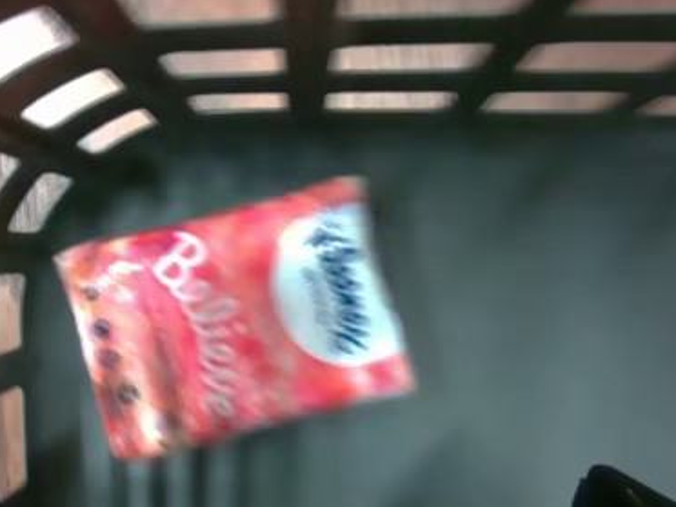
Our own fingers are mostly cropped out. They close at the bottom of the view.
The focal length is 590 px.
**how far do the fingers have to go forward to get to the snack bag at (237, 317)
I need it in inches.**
About 2.6 inches

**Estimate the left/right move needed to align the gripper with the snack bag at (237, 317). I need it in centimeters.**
1.2 centimeters left

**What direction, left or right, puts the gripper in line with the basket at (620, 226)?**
Right

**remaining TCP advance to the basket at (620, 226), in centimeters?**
About 8.2 centimeters

